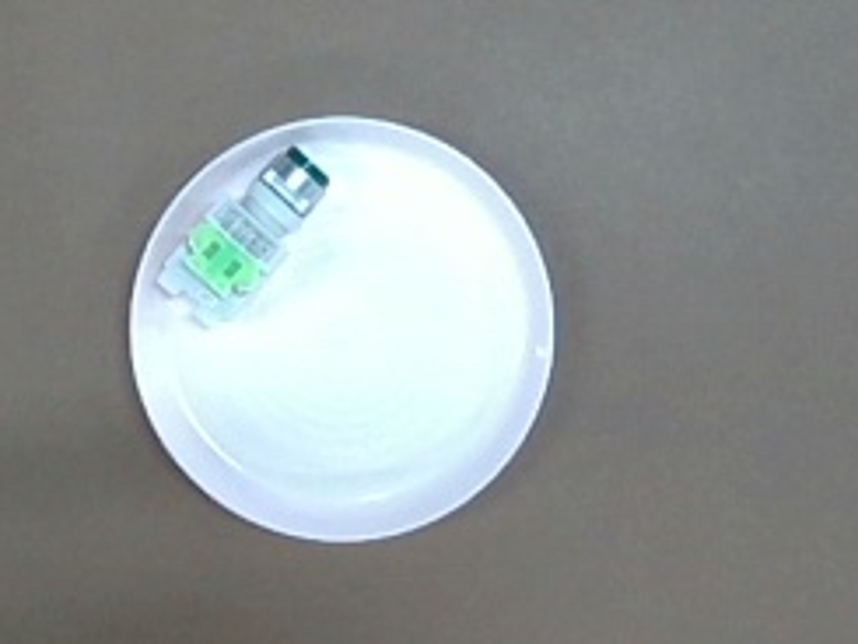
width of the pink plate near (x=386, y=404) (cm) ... 18.6
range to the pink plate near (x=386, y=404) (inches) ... 23.8
